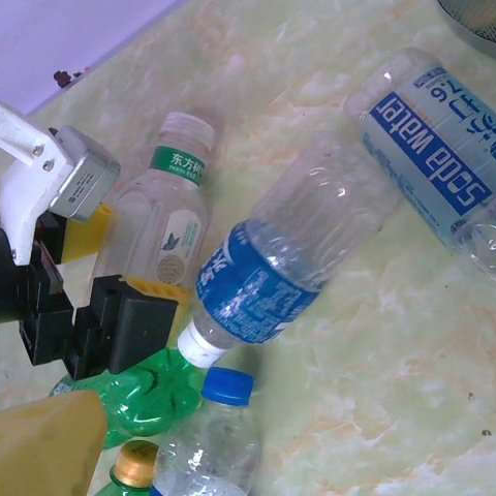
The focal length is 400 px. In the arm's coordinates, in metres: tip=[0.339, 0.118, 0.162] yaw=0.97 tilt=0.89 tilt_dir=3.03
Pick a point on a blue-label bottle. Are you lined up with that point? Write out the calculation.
Blue-label bottle: at (272, 258)
Where the gripper would land if lowered straight down: (444, 390)
Gap right in the picture: about -0.067 m
Gap up in the picture: about 0.070 m
Picture right, in the arm's axes = (cos(yaw), sin(yaw)) = (cos(0.97), sin(0.97)) = (0.565, 0.825)
Picture up, in the arm's axes = (-sin(yaw), cos(yaw)) = (-0.825, 0.565)
Move = gap right * picture right + gap up * picture up = -0.067 * (0.565, 0.825) + 0.070 * (-0.825, 0.565) = (-0.096, -0.016) m
Goal = tip + move = (0.339, 0.118) + (-0.096, -0.016) = (0.243, 0.102) m
Distance to move = sqrt((-0.096)^2 + (-0.016)^2) = 0.097 m
Lined up (within 0.02 m)? 0.097 >= 0.02, so no
